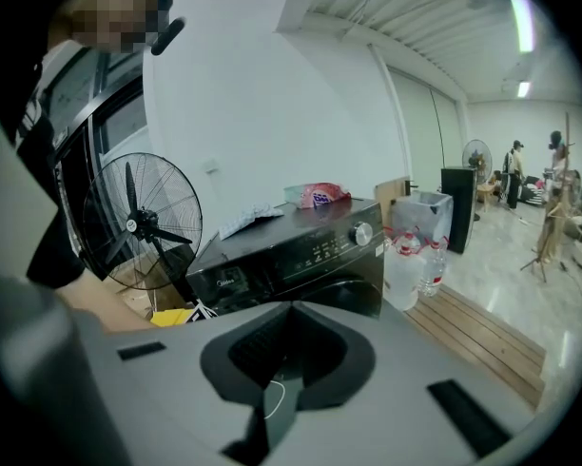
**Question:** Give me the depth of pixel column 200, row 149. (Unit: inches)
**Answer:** Estimated at 32.8 in.

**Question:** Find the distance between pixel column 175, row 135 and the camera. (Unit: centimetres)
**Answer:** Depth: 74.0 cm.

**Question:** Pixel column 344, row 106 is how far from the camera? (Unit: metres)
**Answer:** I'd estimate 0.998 m.

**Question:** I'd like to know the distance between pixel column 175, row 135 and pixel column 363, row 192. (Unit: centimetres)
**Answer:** Somewhere around 166.2 cm.

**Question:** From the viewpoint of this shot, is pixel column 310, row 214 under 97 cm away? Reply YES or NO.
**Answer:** YES.

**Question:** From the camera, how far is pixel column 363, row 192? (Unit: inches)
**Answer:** Estimated at 50.6 in.

